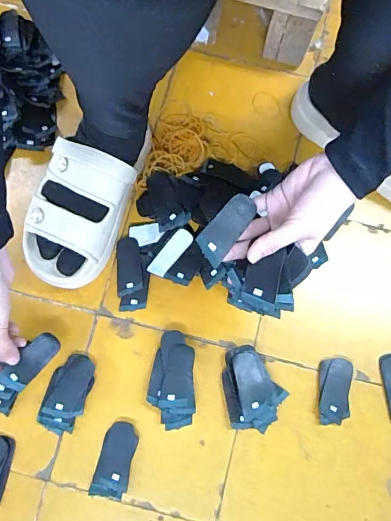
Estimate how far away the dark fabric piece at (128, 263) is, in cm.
51.9
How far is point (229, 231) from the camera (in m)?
0.388
